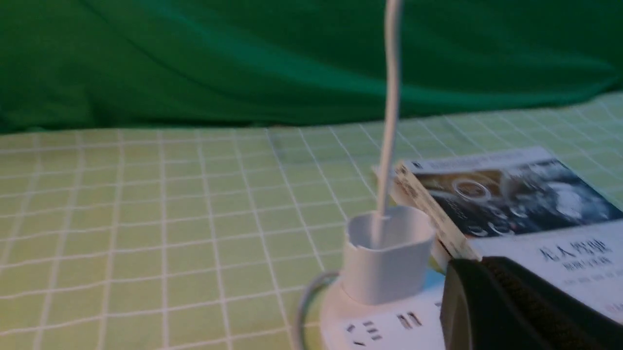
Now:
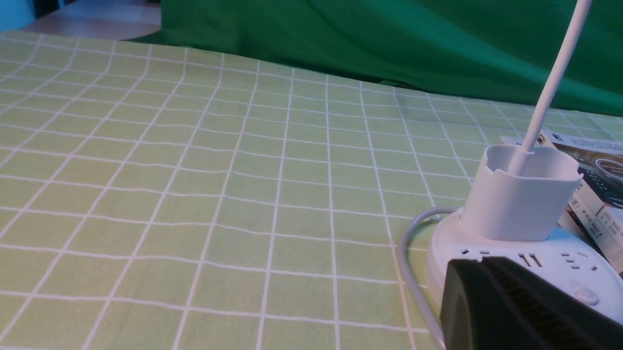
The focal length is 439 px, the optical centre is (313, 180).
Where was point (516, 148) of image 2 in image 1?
[373, 214]
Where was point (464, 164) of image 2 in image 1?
[344, 207]
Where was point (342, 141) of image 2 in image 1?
[224, 208]
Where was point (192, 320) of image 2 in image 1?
out of view
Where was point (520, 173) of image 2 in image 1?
[381, 243]
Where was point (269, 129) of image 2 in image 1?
[145, 213]
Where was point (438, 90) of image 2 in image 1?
[310, 123]
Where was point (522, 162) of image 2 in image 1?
[381, 230]
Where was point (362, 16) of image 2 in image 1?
[218, 68]
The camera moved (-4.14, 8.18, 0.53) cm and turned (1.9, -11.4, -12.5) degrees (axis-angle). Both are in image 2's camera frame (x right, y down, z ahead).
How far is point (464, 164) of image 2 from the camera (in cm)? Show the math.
Same point in image 1: (344, 207)
Lens distortion: small
Corrected for the turn = (344, 207) rotated by (-1.9, 11.4, 12.5) degrees = (425, 239)
Shift in y = 239 - 164 = 75 px
Pixels from centre = 239 - 180 = 59 px
Depth = (focal length * move down - pixels from centre * move ahead) / shift = (439 * 8.18 - 59 * 0.53) / 75 = (3591.02 - 31.27) / 75 = 3559.75 / 75 = 47.5 cm
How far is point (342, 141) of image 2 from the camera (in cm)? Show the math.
Same point in image 1: (224, 208)
Lens distortion: small
Corrected for the turn = (224, 208) rotated by (-1.9, 11.4, 12.5) degrees = (306, 212)
Shift in y = 212 - 141 = 71 px
Pixels from centre = 212 - 180 = 32 px
Depth = (focal length * move down - pixels from centre * move ahead) / shift = (439 * 8.18 - 32 * 0.53) / 71 = (3591.02 - 16.96) / 71 = 3574.06 / 71 = 50.3 cm
